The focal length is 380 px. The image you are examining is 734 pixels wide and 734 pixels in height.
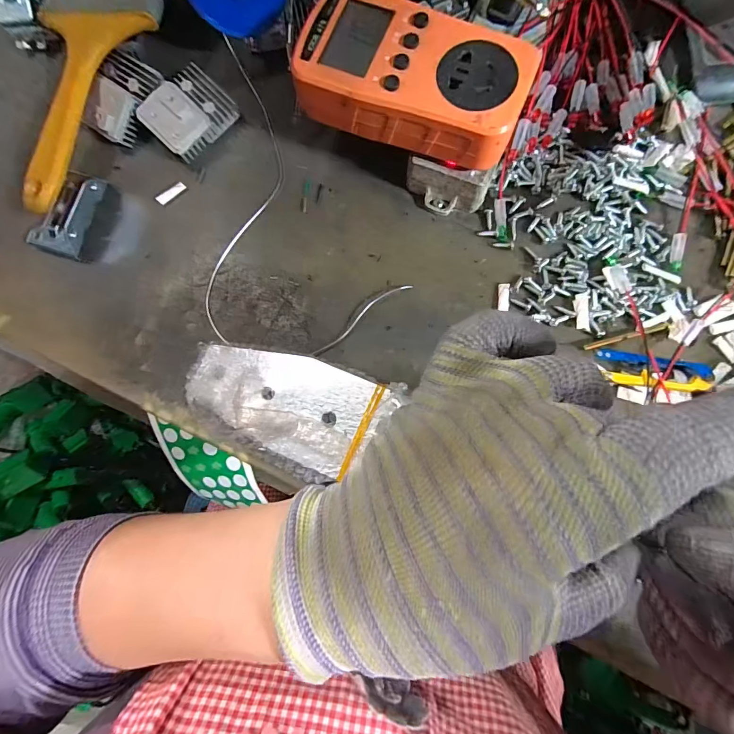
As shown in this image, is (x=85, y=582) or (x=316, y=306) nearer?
(x=85, y=582)

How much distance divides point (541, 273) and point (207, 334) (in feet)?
0.747

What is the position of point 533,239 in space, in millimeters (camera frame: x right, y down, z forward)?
(113, -86, 255)

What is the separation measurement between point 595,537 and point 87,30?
1.291ft

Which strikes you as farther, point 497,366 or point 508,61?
point 508,61

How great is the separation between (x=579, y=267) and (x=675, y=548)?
0.179 meters

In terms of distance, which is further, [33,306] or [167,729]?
[33,306]

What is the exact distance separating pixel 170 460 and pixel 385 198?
233 millimetres

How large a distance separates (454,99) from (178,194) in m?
0.192

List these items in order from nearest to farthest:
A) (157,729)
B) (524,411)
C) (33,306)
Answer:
1. (524,411)
2. (157,729)
3. (33,306)

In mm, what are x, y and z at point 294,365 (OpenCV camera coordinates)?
(-45, -1, 237)

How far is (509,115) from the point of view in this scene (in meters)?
0.199

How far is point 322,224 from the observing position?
0.871 feet

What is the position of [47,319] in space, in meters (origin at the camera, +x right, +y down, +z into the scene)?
(-0.217, -0.032, 0.257)

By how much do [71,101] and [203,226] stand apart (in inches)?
4.54

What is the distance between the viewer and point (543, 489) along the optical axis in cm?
9.0

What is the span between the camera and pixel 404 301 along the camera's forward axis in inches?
9.99

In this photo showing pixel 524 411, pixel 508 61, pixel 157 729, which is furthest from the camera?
pixel 508 61

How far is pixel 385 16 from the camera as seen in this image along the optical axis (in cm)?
20.8

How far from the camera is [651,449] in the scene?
0.299 feet

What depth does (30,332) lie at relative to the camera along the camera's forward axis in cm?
25.7

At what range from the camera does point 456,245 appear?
25.8 centimetres

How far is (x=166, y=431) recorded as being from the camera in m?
0.252
